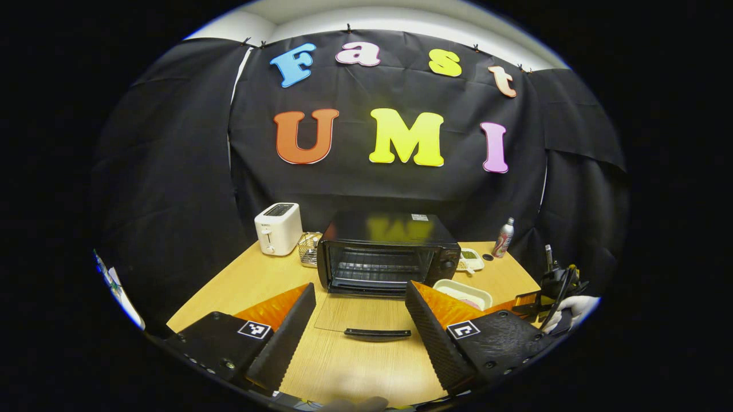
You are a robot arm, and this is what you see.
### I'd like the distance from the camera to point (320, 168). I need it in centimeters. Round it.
Roughly 77 centimeters

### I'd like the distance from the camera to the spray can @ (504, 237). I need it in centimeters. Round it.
Roughly 53 centimeters

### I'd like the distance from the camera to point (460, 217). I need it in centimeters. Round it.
Roughly 80 centimeters

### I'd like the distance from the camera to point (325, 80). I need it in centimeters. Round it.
Roughly 63 centimeters

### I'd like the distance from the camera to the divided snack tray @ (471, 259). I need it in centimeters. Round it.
Roughly 54 centimeters

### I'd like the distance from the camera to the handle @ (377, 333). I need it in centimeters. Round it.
Roughly 29 centimeters

